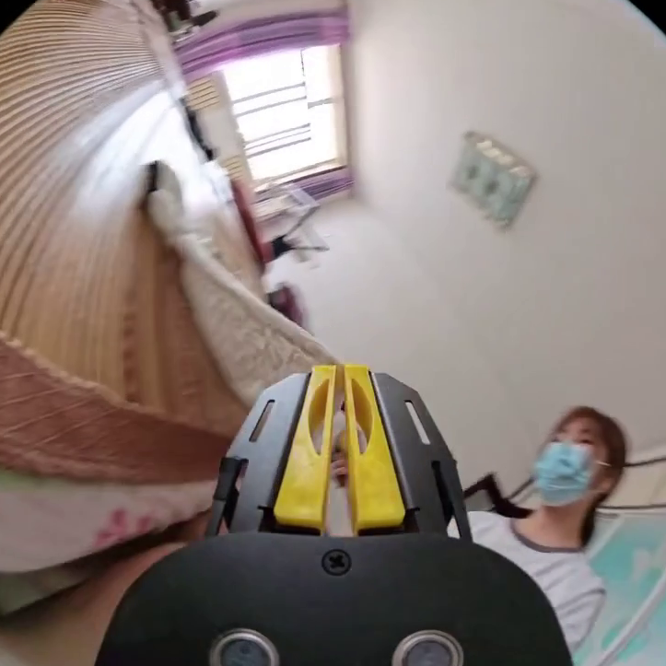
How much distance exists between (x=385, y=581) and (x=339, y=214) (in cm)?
537.9

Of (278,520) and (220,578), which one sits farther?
(278,520)

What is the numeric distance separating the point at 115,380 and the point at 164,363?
7.3 centimetres

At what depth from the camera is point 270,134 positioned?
3648 millimetres

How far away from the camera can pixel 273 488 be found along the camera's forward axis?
0.064 metres

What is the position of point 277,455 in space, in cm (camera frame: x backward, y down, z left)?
(-7.4, 3.8, 1.7)

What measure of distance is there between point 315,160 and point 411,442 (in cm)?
545.3

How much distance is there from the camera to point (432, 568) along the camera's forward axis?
0.038 metres

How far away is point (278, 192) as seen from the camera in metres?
3.791

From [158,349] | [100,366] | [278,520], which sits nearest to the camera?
[278,520]

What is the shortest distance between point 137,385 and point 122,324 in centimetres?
4.9

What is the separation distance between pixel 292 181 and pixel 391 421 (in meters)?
5.277

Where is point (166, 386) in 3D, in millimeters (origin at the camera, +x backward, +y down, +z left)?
(-196, 43, 147)

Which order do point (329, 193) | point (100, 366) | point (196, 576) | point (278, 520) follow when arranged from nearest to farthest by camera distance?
point (196, 576) → point (278, 520) → point (100, 366) → point (329, 193)

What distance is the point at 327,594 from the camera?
0.034 m

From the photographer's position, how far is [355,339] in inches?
141.12

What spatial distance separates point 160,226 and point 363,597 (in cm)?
40.0

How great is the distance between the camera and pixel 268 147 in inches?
150.20

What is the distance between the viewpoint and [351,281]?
4048 mm

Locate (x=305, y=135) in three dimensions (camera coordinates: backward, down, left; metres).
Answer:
(-3.897, -3.503, 0.476)

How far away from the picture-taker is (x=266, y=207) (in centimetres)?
366.3

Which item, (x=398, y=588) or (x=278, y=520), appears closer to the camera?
(x=398, y=588)
